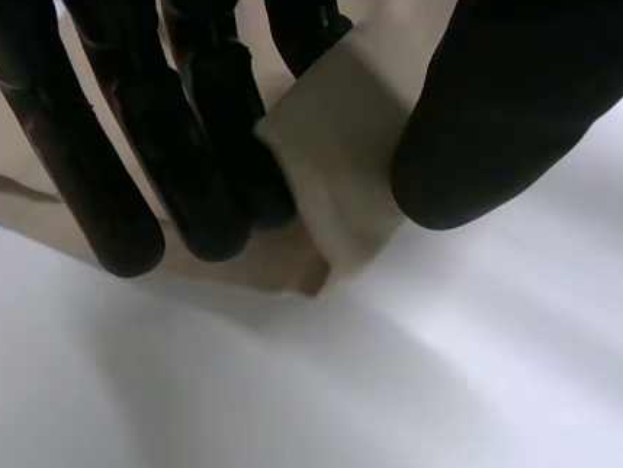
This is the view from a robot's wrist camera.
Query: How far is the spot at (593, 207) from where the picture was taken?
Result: ~7.7 inches
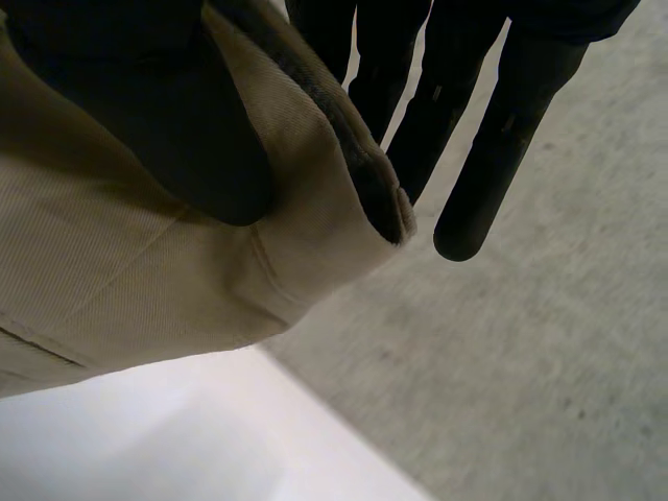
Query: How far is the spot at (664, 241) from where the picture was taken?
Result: ~19.0 inches
